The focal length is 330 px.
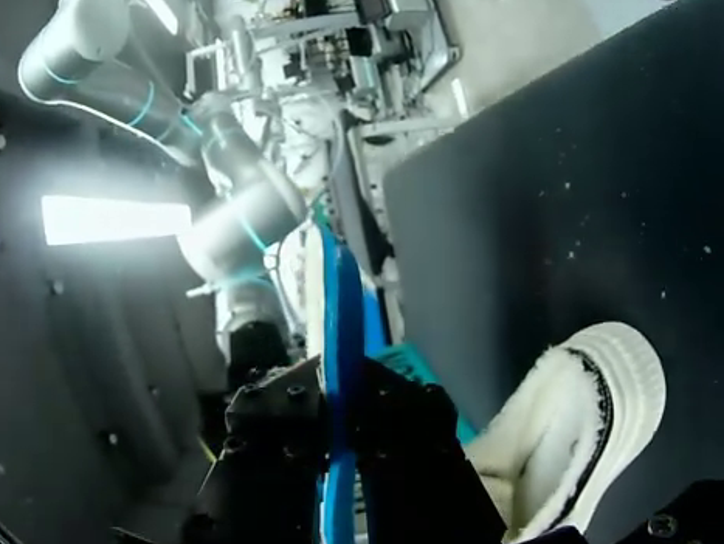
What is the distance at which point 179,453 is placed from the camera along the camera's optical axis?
9.530ft

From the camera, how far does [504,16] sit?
3.076 ft

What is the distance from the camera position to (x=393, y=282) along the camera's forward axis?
56.65 inches

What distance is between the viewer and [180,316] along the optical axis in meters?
3.911

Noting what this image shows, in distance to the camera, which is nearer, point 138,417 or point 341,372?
point 341,372

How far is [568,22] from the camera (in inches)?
25.68

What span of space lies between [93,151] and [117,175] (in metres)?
0.479

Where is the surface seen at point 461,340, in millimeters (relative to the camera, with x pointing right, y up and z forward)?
(131, -91, 415)

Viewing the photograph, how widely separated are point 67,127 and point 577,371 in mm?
3251

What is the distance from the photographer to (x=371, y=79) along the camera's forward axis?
2.822 m

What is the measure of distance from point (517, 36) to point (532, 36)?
106 millimetres

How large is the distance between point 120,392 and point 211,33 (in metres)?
6.389

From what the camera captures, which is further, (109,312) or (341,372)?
(109,312)

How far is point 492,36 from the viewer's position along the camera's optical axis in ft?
3.552

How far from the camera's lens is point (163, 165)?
3739 millimetres

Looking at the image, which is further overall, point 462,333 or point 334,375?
point 462,333

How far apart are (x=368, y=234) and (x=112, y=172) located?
9.622 ft

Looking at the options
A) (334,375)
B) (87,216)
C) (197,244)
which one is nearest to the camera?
(334,375)

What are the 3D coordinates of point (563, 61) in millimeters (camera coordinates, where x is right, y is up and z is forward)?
(690, 670, 766)

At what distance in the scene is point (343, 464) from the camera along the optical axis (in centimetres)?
9.2

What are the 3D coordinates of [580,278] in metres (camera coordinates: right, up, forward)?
(0.134, -0.007, 0.169)

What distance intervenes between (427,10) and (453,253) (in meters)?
1.732

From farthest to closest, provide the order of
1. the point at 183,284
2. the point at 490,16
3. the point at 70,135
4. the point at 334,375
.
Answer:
1. the point at 183,284
2. the point at 70,135
3. the point at 490,16
4. the point at 334,375
